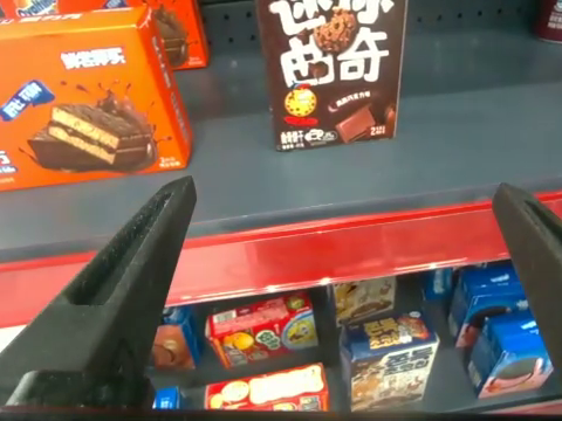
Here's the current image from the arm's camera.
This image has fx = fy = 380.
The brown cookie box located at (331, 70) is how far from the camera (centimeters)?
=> 24.5cm, roughly.
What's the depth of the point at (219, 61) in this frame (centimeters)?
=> Roughly 43.6cm from the viewpoint.
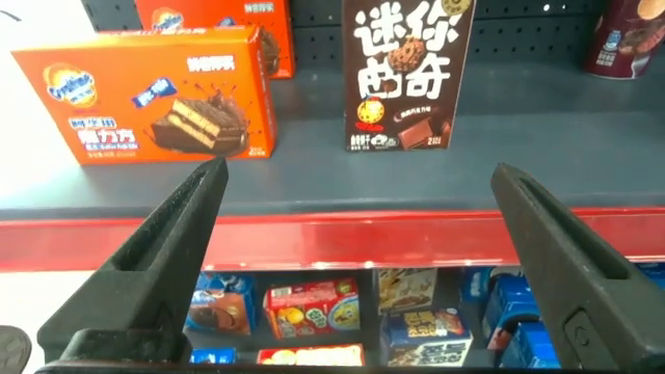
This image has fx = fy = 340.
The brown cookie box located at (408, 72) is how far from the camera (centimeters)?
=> 25.2cm, roughly.
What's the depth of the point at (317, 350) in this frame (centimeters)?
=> Roughly 51.7cm from the viewpoint.
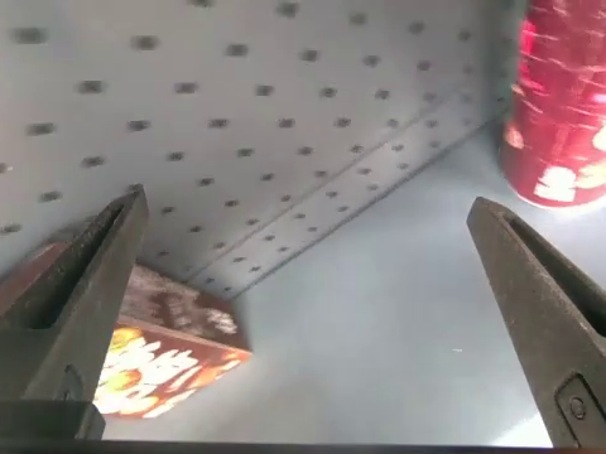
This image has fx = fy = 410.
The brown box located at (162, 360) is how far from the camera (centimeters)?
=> 22.3cm, roughly.
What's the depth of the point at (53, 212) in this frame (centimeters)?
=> Roughly 17.4cm from the viewpoint.
